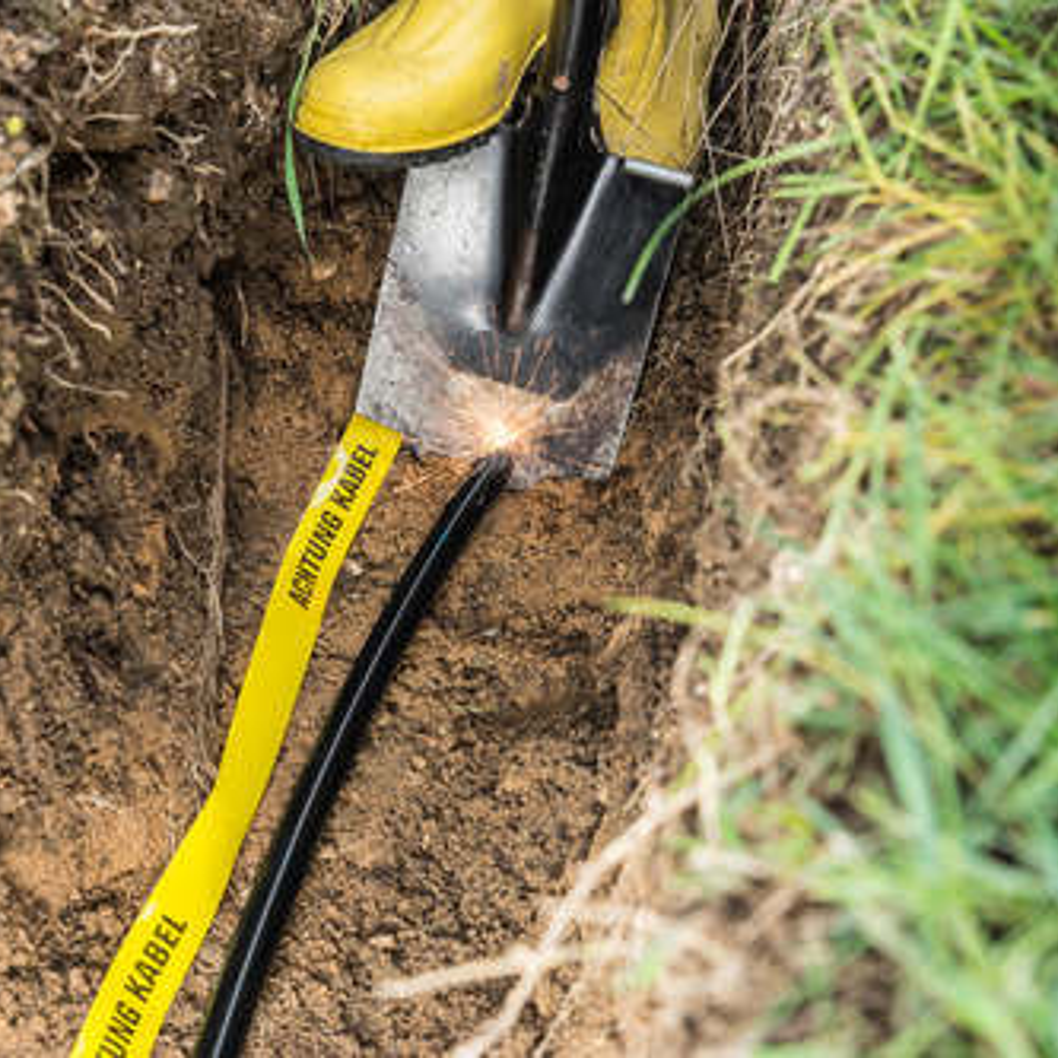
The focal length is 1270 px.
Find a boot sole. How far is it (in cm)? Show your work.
Position in the image: (389, 157)
Endpoints: (309, 154), (500, 125)
Size in the image = √((500 - 309)² + (154 - 125)²) = 193 px
True size ≈ 11.9 cm
Depth = focal length × true size / size in the image = 1270 × 11.9 / 193 = 78.3 cm
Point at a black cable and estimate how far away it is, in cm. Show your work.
Position in the image: (335, 764)
Endpoints: (201, 1056), (500, 452)
Size in the image = √((500 - 201)² + (1056 - 452)²) = 674 px
True size ≈ 40.9 cm
Depth = focal length × true size / size in the image = 1270 × 40.9 / 674 = 77.1 cm
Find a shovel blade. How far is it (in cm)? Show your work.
Position in the image: (560, 338)
Endpoints: (433, 449), (617, 160)
Size in the image = √((617 - 433)² + (449 - 160)²) = 343 px
True size ≈ 23.4 cm
Depth = focal length × true size / size in the image = 1270 × 23.4 / 343 = 86.6 cm
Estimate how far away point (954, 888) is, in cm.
41.2
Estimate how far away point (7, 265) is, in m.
0.64
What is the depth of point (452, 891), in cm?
76.8
